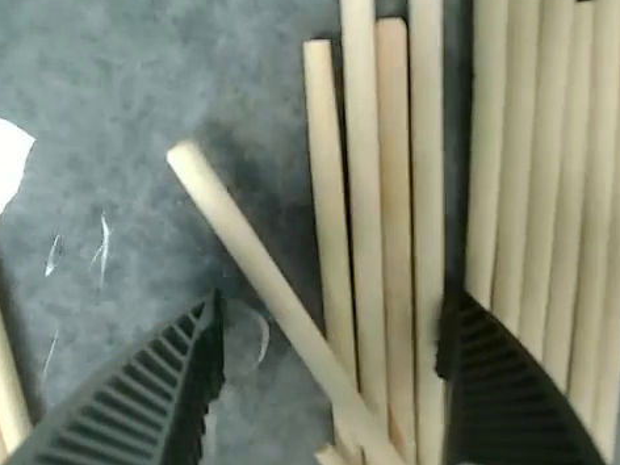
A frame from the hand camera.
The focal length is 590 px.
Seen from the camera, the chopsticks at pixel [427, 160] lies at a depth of 5 inches.
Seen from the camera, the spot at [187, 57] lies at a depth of 4 inches.
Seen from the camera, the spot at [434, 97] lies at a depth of 4 inches.
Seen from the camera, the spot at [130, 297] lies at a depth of 5 inches.
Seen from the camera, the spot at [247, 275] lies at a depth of 4 inches.
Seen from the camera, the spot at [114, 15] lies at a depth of 4 inches.
